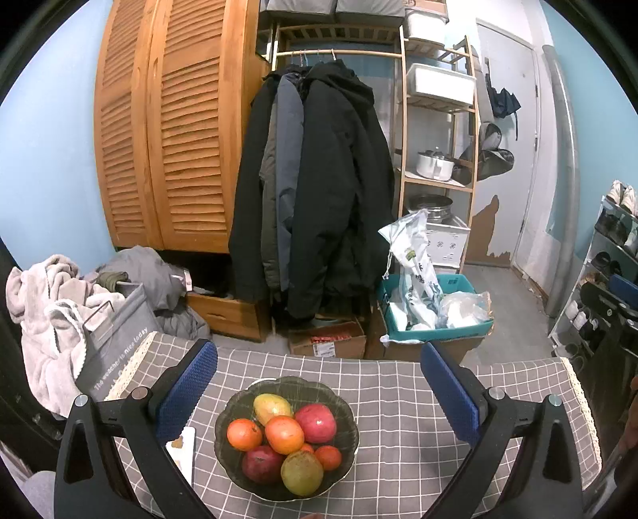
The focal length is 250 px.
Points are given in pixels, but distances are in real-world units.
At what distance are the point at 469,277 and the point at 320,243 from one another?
140.7 cm

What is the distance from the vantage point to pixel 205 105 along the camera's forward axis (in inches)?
22.04

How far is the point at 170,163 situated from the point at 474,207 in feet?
6.00

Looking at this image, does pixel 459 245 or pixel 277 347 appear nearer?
pixel 459 245

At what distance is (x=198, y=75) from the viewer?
50.5 cm

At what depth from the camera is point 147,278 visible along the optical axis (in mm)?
688

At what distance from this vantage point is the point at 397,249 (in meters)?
0.61

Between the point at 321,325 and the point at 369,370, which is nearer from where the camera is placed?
the point at 369,370

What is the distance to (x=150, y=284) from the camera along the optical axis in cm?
69.2

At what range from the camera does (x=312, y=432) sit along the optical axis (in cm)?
32.2

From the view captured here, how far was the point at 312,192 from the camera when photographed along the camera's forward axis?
585 millimetres

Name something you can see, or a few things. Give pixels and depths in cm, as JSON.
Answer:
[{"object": "teal crate", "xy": [434, 319], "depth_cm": 67.0}, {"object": "green-brown fruit", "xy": [301, 472], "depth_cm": 24.2}, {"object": "red apple", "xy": [315, 423], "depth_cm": 33.0}, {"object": "cardboard box", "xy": [327, 339], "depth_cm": 85.4}, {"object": "yellow-red mango", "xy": [272, 403], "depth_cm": 36.0}, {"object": "laundry basket", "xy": [116, 339], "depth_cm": 41.4}]

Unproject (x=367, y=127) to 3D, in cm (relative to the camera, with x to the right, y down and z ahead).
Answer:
(18.0, -50.7, 75.6)

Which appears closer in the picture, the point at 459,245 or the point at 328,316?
the point at 459,245

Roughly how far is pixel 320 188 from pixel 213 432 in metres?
0.59

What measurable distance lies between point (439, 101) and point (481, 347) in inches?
43.08

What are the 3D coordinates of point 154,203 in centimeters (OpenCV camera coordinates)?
(-61.6, -24.7, 75.0)

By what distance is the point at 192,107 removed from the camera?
563mm
